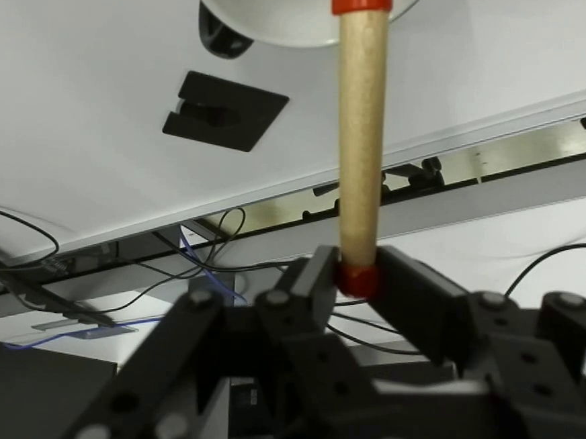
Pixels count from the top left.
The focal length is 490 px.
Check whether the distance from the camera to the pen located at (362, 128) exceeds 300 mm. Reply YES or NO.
NO
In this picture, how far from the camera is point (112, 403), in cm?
Roughly 8.9 cm from the viewpoint.
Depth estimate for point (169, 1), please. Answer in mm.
Approximately 289 mm.
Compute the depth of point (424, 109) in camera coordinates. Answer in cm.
Approximately 39.0 cm.
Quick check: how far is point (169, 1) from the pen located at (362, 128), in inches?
About 7.9 in apart.
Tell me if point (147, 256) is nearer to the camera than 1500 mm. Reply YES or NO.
YES
